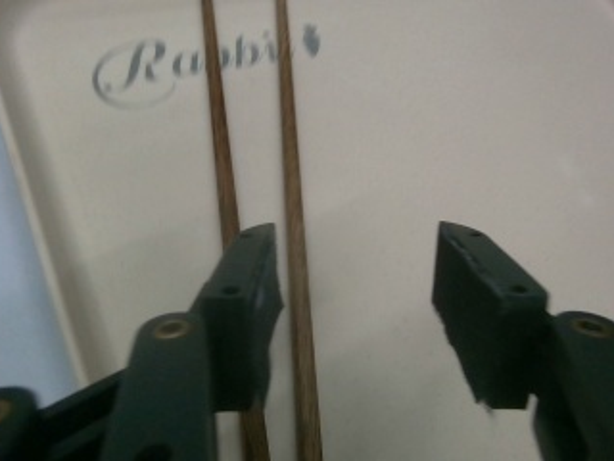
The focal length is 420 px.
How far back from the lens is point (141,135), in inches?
5.9 inches
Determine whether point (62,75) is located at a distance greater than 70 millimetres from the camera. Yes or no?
yes
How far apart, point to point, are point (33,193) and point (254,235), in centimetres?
8.2 centimetres
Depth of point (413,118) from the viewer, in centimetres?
18.7 centimetres
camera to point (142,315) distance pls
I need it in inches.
4.9 inches
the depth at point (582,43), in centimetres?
25.4 centimetres
